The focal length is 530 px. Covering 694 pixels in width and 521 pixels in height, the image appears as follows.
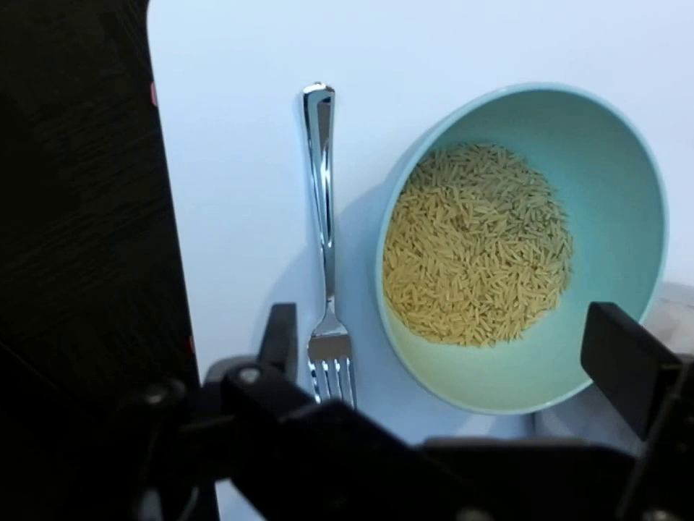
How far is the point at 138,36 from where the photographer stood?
0.817m

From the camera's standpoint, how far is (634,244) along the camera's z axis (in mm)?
290

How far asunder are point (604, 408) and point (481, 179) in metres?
0.138

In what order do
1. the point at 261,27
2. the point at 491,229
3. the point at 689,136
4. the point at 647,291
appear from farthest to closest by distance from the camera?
the point at 689,136 → the point at 491,229 → the point at 647,291 → the point at 261,27

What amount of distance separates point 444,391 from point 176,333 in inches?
29.41

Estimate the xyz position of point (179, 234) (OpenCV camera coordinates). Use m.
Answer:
(-0.083, -0.013, 0.262)

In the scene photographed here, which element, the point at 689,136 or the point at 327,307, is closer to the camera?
the point at 327,307

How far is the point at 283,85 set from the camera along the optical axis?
26.4 cm

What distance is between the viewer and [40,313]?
0.842 m

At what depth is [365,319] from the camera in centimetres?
30.0

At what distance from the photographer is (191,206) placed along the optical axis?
0.856 ft

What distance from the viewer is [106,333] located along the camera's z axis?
87.7cm

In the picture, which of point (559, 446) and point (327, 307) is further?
point (327, 307)

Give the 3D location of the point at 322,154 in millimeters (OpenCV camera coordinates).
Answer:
(-13, -54, 271)

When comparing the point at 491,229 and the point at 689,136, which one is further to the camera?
the point at 689,136

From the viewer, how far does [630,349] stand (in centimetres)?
13.5

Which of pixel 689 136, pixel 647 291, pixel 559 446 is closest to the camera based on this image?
pixel 559 446

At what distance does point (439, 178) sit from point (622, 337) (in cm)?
17.2

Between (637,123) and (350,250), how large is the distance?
7.87 inches

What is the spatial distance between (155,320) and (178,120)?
2.338 feet

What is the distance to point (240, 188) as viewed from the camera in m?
0.266

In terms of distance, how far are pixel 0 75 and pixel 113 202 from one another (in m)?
0.234

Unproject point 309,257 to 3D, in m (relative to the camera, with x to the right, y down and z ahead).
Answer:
(-0.020, -0.002, 0.283)
